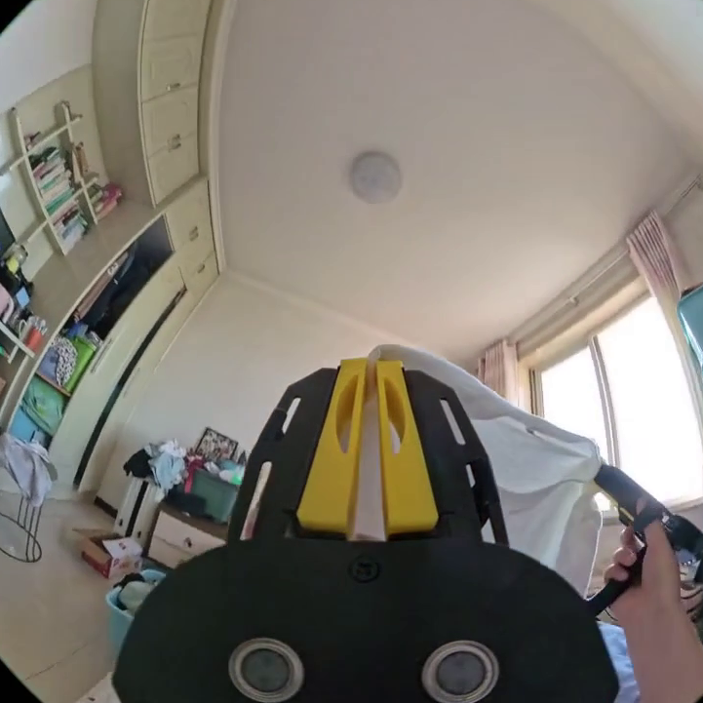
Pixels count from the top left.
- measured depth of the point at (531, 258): 2.1 metres
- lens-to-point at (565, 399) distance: 2.2 metres
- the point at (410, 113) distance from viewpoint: 1.4 metres
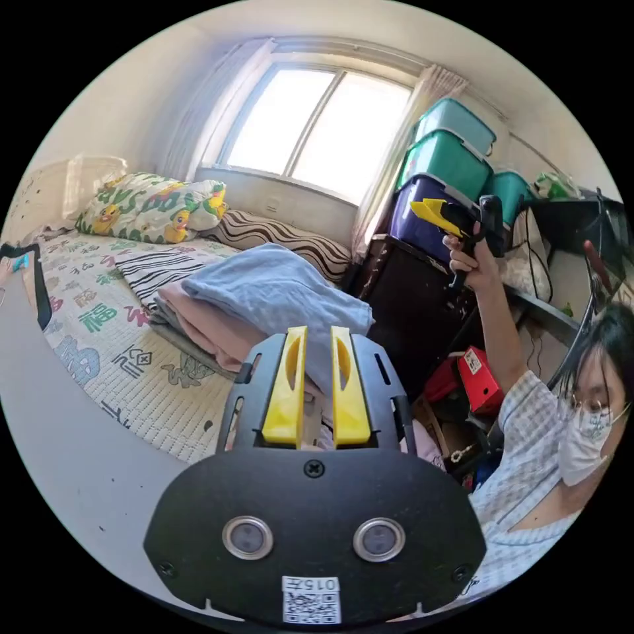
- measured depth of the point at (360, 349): 0.1 metres
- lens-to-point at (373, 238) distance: 1.0 metres
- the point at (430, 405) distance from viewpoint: 0.8 metres
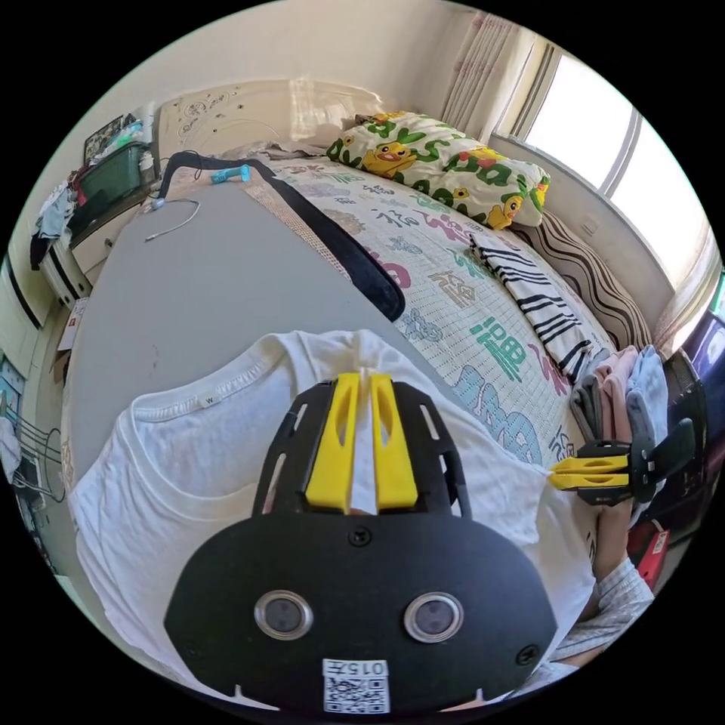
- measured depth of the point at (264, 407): 0.2 metres
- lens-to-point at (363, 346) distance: 0.2 metres
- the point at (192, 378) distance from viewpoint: 0.2 metres
